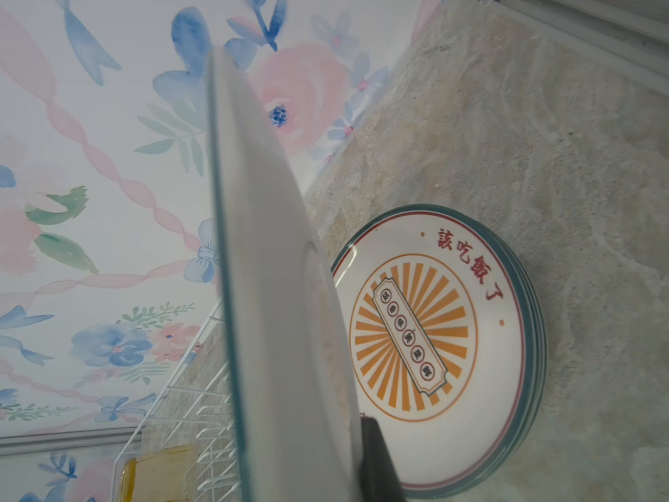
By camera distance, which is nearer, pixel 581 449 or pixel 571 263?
pixel 581 449

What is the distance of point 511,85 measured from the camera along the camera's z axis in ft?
0.856

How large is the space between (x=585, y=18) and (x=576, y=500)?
327 millimetres

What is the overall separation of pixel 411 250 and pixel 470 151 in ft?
0.329

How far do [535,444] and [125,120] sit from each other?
1.587 feet

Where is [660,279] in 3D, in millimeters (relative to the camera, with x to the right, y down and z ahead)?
(178, 15, 166)

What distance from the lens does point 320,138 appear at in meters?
0.451

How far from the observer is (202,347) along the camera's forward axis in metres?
0.655

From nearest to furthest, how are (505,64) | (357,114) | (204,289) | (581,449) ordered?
1. (581,449)
2. (505,64)
3. (357,114)
4. (204,289)

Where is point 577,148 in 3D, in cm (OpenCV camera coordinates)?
(16.7, -6.6, 21.3)

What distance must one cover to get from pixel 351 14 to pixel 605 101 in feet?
0.890

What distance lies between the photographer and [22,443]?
74.1cm

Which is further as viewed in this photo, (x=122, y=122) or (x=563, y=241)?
(x=122, y=122)

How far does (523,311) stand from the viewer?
0.173 meters

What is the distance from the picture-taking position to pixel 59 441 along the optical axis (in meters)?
0.779

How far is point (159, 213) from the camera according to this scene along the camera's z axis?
46.0 centimetres

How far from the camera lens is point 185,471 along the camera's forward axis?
18.80 inches

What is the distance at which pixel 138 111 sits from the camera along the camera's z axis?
0.367 meters

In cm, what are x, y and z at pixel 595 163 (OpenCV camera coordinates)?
(17.1, -5.3, 20.2)

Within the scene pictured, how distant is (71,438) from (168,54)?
36.74 inches

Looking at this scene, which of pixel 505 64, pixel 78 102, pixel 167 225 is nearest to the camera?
pixel 505 64

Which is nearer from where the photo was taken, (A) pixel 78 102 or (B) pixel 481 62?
(B) pixel 481 62

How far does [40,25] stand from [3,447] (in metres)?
0.902
